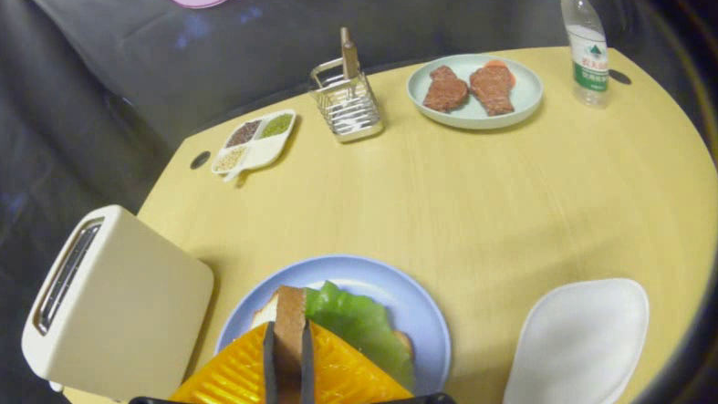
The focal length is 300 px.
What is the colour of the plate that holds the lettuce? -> Light blue
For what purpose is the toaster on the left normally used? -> Toasting slices of bread
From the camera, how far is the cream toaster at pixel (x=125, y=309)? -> 18.7 cm
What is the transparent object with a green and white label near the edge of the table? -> It is a plastic water bottle.
